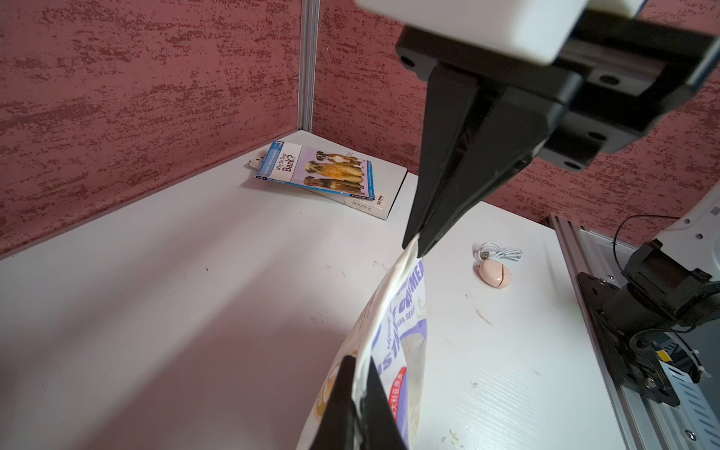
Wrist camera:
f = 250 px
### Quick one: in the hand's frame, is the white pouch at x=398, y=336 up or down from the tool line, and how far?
down 3.0 cm

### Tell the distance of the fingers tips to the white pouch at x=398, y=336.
5.4 cm

